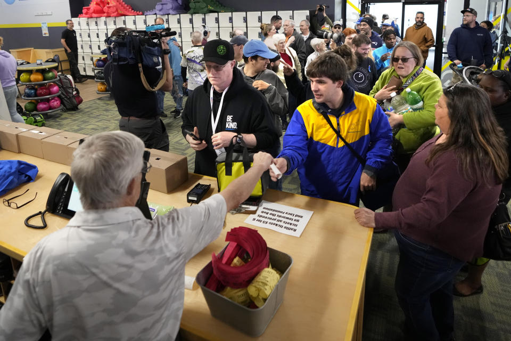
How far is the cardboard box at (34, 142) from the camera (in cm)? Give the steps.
Edge pixels: (18, 133), (56, 133)
True size ≈ 29.4 cm
Size in the image = 56 − 18 = 38 px
Focal length ≈ 370 px
Distance from the camera = focal length × true size ÷ size in the image = 370 × 29.4 ÷ 38 = 286.3 cm
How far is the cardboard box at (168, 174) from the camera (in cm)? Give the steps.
Edge pixels: (167, 152), (167, 193)
True size ≈ 25.7 cm
Size in the image = 193 − 152 = 41 px
Distance from the camera = focal length × true size ÷ size in the image = 370 × 25.7 ÷ 41 = 231.9 cm
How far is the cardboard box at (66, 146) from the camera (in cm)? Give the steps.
Edge pixels: (43, 157), (87, 136)
True size ≈ 35.9 cm
Size in the image = √((87 − 43)² + (157 − 136)²) = 49 px
Distance from the camera = focal length × true size ÷ size in the image = 370 × 35.9 ÷ 49 = 271.1 cm
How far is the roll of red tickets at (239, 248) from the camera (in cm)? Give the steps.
Edge pixels: (238, 226), (238, 288)
True size ≈ 21.7 cm
Size in the image = 288 − 226 = 62 px
Distance from the camera = focal length × true size ÷ size in the image = 370 × 21.7 ÷ 62 = 129.5 cm
